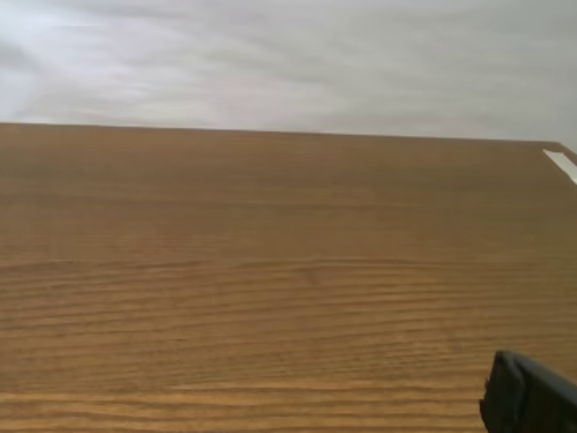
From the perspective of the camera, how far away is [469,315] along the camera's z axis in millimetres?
407

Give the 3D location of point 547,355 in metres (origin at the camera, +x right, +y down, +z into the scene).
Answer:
(0.174, 0.095, 0.382)

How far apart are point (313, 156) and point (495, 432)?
51.7 centimetres

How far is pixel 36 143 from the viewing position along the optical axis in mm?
534

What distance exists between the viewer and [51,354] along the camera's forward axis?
12.02 inches

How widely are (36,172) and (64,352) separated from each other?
0.785 feet

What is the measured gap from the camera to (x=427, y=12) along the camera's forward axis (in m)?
0.611

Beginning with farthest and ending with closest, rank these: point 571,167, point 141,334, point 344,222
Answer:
1. point 571,167
2. point 344,222
3. point 141,334

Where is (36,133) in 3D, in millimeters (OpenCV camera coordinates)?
(-276, -91, 553)

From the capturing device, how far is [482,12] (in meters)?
0.626

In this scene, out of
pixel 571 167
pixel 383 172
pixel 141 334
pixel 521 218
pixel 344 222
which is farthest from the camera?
pixel 571 167

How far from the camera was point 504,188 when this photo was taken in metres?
0.608

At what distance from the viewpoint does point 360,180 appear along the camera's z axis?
0.571 meters

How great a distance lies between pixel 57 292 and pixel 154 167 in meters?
0.206

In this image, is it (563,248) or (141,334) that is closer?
(141,334)

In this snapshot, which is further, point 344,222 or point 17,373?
point 344,222

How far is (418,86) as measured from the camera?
2.172 feet

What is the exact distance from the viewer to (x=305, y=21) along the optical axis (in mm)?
586

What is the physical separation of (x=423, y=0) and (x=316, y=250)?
331 millimetres

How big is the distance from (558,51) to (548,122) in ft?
0.313

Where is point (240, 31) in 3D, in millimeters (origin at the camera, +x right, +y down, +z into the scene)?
(-53, -201, 576)

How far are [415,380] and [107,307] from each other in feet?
0.671

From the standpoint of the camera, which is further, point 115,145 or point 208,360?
point 115,145
